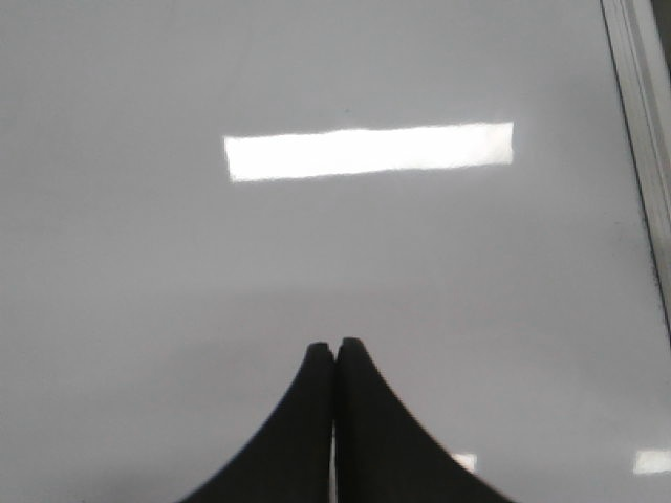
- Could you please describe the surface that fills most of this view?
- It is a smooth, glossy, pale grey or white surface that reflects light.
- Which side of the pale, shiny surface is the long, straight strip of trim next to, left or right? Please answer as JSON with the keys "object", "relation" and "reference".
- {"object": "long, straight strip of trim", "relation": "next to the right side of", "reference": "pale, shiny surface"}
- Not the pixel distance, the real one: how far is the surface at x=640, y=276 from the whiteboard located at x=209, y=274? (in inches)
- About 6.4 inches
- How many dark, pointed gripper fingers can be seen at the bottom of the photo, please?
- There are two dark gripper fingers.
